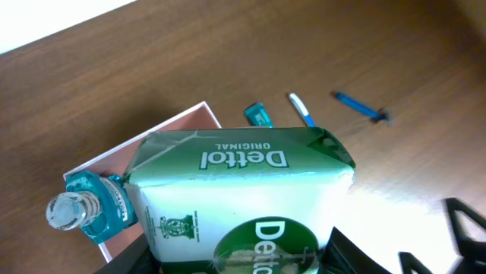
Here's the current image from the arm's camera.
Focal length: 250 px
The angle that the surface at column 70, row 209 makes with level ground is 1 degree.
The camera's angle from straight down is 15 degrees.
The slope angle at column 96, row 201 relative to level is 90 degrees.
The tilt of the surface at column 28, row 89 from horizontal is 0 degrees.
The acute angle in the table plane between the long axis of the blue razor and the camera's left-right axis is 17 degrees.
